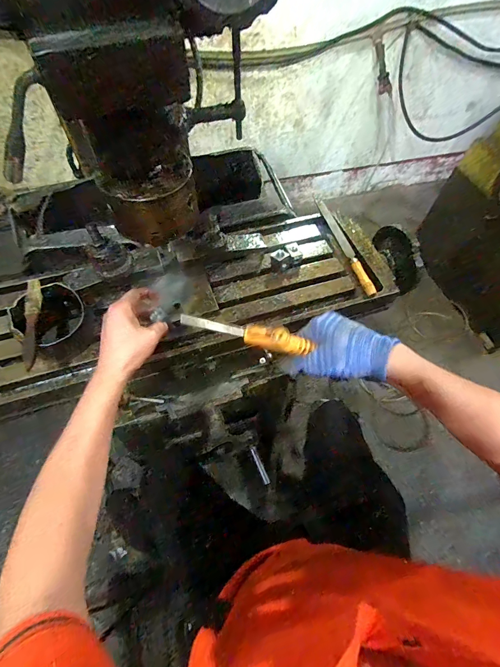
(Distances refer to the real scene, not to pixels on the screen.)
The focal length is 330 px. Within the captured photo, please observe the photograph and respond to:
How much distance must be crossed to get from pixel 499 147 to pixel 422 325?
0.856m

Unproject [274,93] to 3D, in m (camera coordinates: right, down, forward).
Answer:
(0.115, -1.105, 1.505)

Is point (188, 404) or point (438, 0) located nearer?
point (188, 404)

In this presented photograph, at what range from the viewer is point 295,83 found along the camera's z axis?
1.483m

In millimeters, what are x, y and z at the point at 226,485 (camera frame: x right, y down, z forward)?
(-46, 302, 650)

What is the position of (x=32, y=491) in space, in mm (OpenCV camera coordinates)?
(-195, 142, 293)

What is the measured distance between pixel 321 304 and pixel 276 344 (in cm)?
25.2

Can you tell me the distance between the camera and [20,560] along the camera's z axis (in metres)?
0.258

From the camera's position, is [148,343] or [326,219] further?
[326,219]

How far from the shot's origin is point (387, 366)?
346mm

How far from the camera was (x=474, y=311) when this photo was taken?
1.617m

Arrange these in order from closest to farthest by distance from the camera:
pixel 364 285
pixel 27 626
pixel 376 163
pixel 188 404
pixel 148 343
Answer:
pixel 27 626, pixel 148 343, pixel 364 285, pixel 188 404, pixel 376 163

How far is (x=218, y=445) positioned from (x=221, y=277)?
0.341 m

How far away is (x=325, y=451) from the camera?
0.673m

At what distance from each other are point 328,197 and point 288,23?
37.46 inches

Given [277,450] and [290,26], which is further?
[290,26]

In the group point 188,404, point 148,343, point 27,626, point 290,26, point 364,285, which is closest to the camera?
point 27,626

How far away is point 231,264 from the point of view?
62.4 cm

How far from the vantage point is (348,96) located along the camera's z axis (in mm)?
1603

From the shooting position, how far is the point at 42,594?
25.1cm

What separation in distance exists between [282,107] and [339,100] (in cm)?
29.8

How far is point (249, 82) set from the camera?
1.456 metres

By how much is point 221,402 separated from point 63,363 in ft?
0.982
